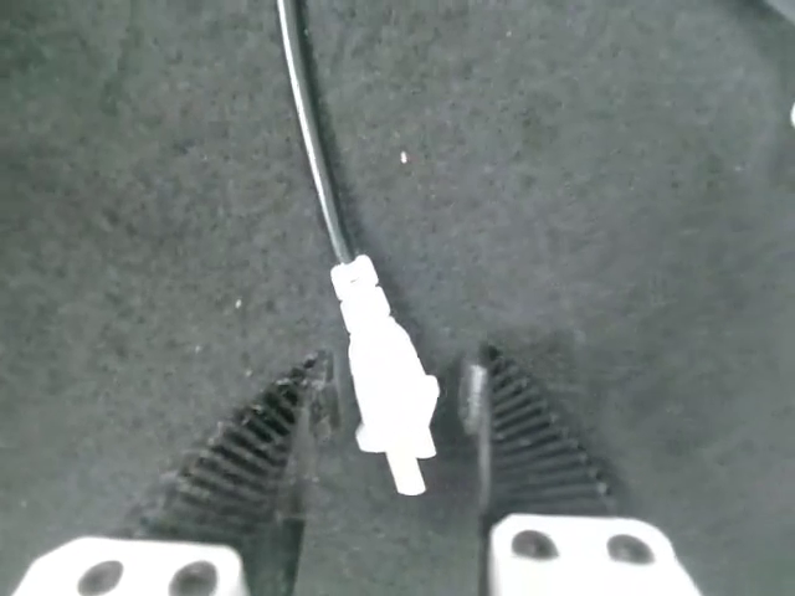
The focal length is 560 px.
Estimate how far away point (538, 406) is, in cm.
10.5
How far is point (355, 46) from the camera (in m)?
0.108
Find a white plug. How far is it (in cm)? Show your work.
Position in the image: (395, 394)
Opposite edges: (352, 380), (424, 369)
Apparent span = sqrt((424 - 352)^2 + (380 - 369)^2) = 73 px
Actual span: about 1.6 cm
Distance = focal length * actual span / apparent span = 560 * 1.6 / 73 = 12.3 cm
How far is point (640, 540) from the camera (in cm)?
7.6
